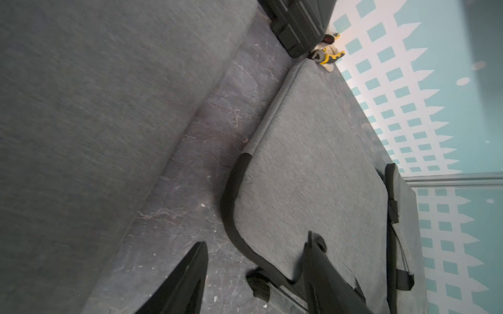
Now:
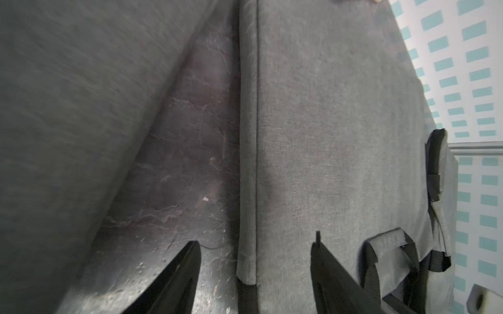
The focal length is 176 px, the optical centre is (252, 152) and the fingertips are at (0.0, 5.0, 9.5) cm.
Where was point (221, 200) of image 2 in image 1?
[213, 207]
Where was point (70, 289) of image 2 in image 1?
[109, 261]
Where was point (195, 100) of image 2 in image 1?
[200, 136]
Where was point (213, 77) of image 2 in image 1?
[212, 122]
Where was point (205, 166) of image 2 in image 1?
[204, 181]
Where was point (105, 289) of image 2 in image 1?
[131, 264]
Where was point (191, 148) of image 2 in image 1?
[195, 168]
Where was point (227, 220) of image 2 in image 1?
[218, 223]
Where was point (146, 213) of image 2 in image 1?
[163, 211]
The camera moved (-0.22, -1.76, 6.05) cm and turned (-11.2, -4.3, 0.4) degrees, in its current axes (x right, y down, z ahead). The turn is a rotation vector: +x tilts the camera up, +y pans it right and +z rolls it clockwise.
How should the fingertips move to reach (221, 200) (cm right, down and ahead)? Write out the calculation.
Same point in image 1: (213, 207)
Lens distortion: small, but non-square pixels can throw off triangulation
Estimated depth ≈ 13.6 cm
Right of the camera ≈ -2.5 cm
Down from the camera ≈ 3.5 cm
From the fingertips = (right, down, depth) − fingertips = (-2.5, 3.5, 13.6) − (0.0, 5.0, 9.5) = (-2.5, -1.5, 4.1) cm
Between the fingers? no
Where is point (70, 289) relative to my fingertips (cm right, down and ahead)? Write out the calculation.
Same point in image 1: (109, 261)
Lens distortion: small
Corrected for the turn = (109, 261) rotated by (11.2, 4.3, -0.4) degrees = (142, 215)
Parallax in y = 215 − 289 = -74 px
Pixels from centre = 215 − 152 = 63 px
Depth = (focal length × move down − pixels from centre × move ahead) ÷ parallax = (176 × (-1.76) − 63 × 6.05) ÷ (-74) = (-309.76 − 381.15) ÷ (-74) = -690.91 ÷ (-74) = 9.3 cm
Right of the camera ≈ -9.7 cm
Down from the camera ≈ 6.8 cm
From the fingertips = (right, down, depth) − fingertips = (-9.7, 6.8, 9.3) − (0.0, 5.0, 9.5) = (-9.7, 1.8, -0.2) cm
Between the fingers? no
